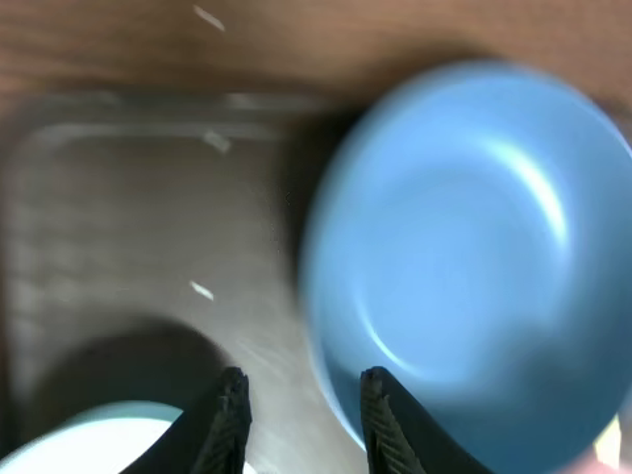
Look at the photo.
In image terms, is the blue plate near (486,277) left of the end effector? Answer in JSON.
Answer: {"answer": false}
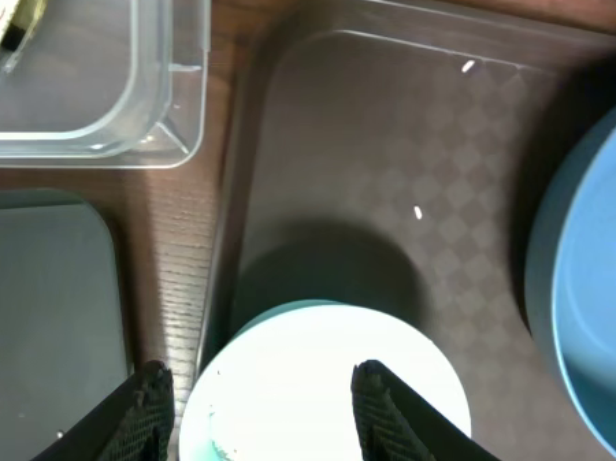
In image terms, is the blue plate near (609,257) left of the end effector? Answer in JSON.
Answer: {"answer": false}
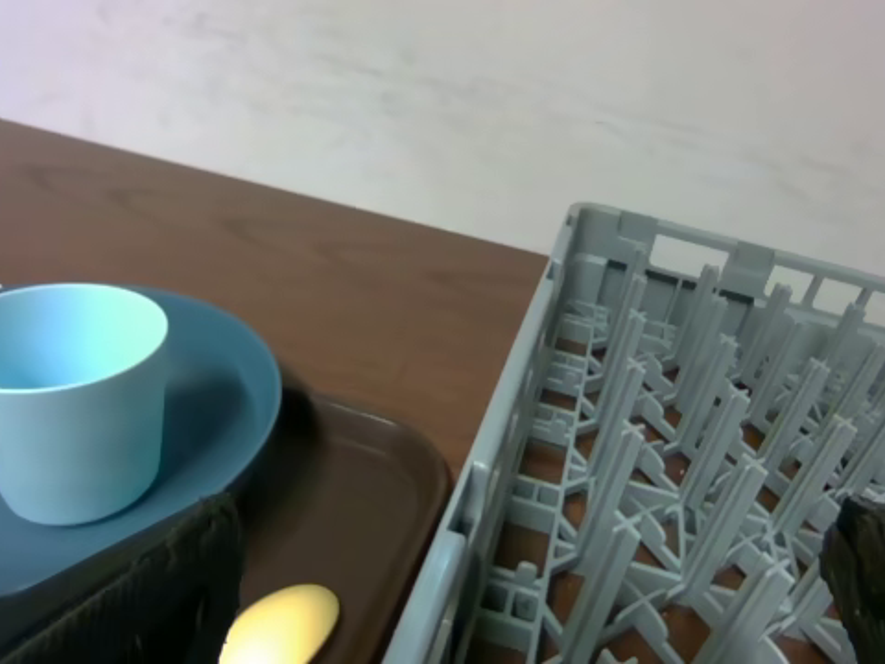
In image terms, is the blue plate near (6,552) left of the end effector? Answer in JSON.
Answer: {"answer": true}
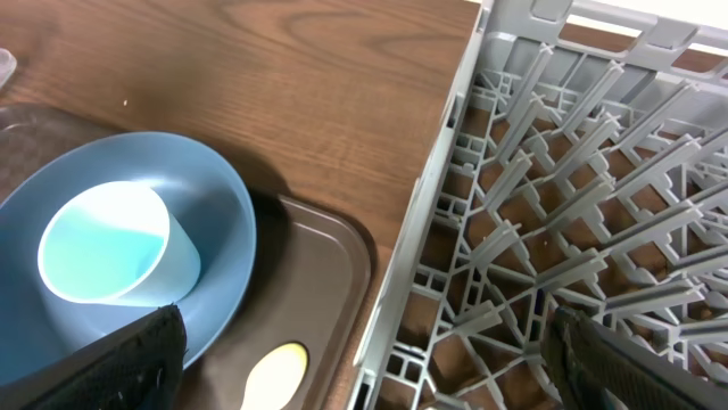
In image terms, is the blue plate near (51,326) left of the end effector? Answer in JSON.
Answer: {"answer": true}
